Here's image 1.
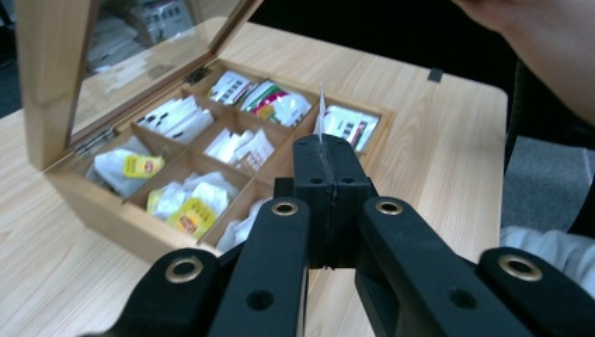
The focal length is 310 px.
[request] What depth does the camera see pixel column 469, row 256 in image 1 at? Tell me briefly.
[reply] The depth is 28.8 centimeters.
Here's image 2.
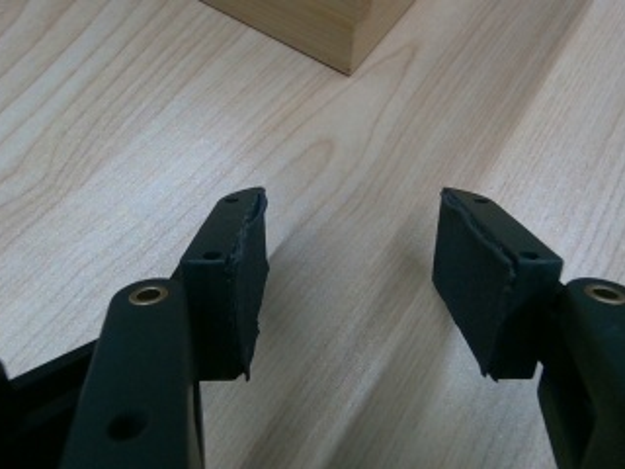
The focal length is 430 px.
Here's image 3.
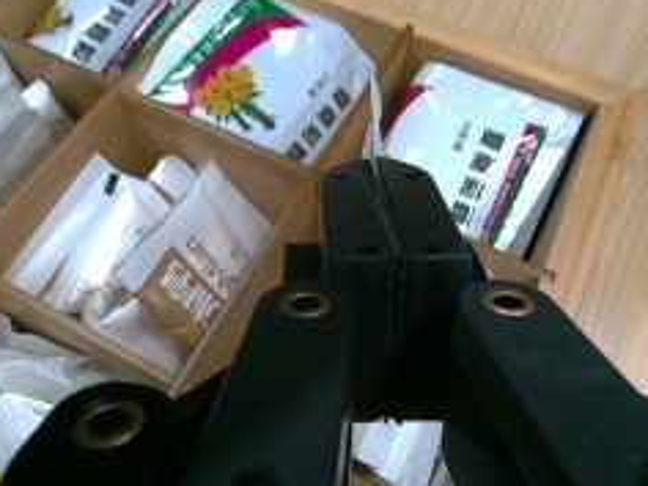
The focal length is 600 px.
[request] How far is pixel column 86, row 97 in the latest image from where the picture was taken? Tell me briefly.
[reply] The camera is 19.2 centimeters from pixel column 86, row 97 in the latest image.
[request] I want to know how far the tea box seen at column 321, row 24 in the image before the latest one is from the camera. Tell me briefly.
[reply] Looks like 12.2 centimeters.
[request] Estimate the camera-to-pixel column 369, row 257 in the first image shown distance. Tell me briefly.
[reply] Roughly 8.0 centimeters from the viewpoint.
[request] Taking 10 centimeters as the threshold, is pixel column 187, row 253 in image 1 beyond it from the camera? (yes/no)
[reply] no
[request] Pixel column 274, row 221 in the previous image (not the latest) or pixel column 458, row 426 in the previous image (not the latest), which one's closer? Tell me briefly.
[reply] Pixel column 458, row 426 in the previous image (not the latest) is nearer.
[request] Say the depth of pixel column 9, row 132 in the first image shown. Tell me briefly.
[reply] 38.0 centimeters, roughly.
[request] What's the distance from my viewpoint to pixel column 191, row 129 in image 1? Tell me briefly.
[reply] Approximately 28.6 centimeters.
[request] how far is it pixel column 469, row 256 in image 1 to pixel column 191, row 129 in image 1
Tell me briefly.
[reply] Best guess: 28.9 centimeters.
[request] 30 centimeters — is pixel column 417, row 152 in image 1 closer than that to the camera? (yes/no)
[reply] no
